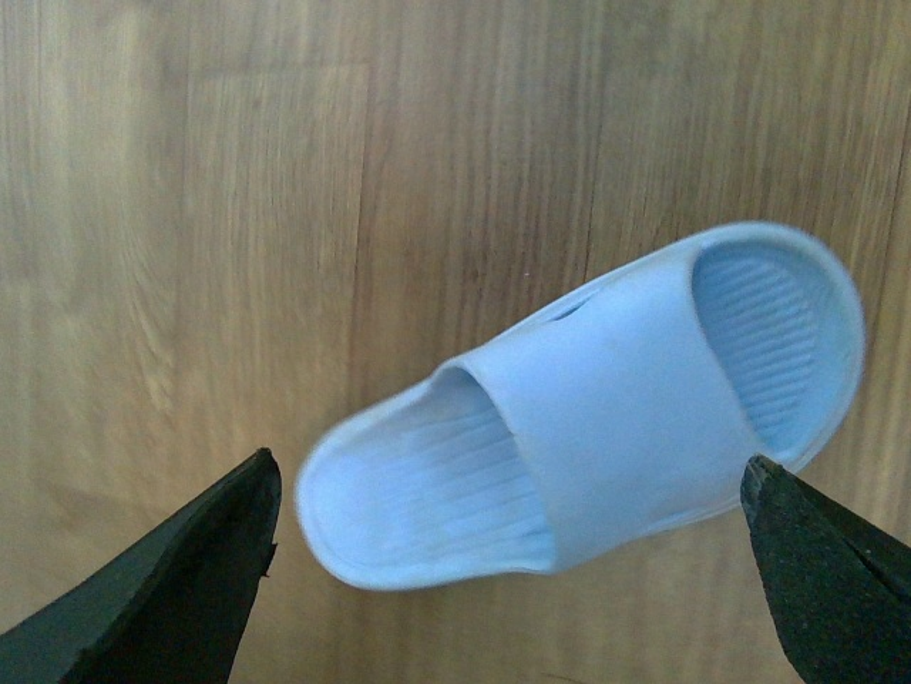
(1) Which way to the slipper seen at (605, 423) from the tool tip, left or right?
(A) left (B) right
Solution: B
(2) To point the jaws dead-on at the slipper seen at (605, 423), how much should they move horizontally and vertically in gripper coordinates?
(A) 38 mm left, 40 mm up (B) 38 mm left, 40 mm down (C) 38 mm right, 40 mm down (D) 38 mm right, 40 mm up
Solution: C
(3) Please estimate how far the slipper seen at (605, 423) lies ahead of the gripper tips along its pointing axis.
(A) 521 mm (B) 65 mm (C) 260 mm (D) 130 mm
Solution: B
